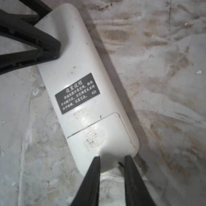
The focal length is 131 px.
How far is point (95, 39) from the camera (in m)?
0.121
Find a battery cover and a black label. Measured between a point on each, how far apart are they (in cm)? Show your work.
Battery cover: at (100, 132), depth: about 9.7 cm
Black label: at (77, 93), depth: about 10.3 cm
Offset across the image: about 3.3 cm
Depth offset = 10.3 - 9.7 = 0.6 cm
Total distance = sqrt(offset across the image^2 + depth offset^2) = sqrt(3.3^2 + 0.6^2) = 3.4 cm
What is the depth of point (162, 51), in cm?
10.5
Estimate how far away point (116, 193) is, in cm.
11.0
